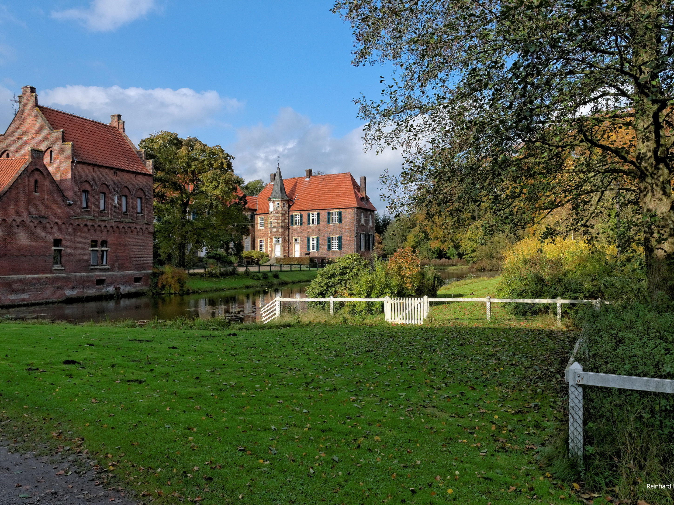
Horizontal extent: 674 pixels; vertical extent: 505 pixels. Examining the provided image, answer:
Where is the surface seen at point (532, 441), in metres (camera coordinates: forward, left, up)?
(5.90, -2.45, -2.38)

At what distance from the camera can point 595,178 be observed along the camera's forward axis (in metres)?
10.8

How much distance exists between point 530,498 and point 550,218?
24.9m

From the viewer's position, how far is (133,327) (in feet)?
59.4

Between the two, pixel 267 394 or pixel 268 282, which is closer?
pixel 267 394

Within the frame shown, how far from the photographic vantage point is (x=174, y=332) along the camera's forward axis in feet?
52.5

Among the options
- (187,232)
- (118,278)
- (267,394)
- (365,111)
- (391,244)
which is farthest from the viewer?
(391,244)

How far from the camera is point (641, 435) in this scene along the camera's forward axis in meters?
4.75

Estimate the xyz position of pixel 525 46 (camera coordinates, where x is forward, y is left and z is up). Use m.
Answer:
(6.36, -2.55, 2.78)

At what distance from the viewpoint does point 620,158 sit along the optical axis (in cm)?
962

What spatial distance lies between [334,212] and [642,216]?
5359 cm

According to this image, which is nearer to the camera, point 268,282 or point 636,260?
point 636,260

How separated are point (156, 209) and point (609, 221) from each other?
40.2 metres

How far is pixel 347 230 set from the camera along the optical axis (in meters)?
61.2

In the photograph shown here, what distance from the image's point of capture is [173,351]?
11409 millimetres

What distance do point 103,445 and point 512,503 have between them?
4755 mm

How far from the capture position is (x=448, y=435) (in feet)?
20.2

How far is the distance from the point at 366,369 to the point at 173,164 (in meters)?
37.5

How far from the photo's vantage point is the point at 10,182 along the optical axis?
28.4m

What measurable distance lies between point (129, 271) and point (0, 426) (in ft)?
108

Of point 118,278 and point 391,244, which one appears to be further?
point 391,244

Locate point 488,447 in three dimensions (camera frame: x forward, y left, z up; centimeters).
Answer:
(579, -186, -239)

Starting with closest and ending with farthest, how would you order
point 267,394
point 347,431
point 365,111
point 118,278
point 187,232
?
point 347,431 < point 267,394 < point 365,111 < point 118,278 < point 187,232
